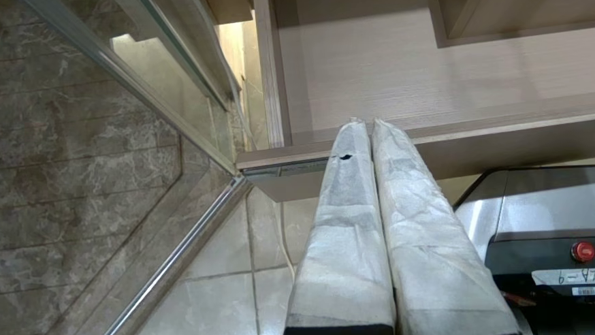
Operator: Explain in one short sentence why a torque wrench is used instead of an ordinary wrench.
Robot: A torque wrench lets you tighten a fastener to a specific torque so it is neither too loose nor too tight.
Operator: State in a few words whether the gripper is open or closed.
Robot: Closed, or nearly so
Operator: Could you estimate how far the white sticker at (579, 276) is from the camera? Write numbers in words.
Robot: Fifty-four centimetres
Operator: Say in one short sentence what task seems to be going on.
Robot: A gripper with wrapped fingers is reaching toward the edge of a wooden shelf or cabinet.
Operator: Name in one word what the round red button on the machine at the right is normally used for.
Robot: Stopping
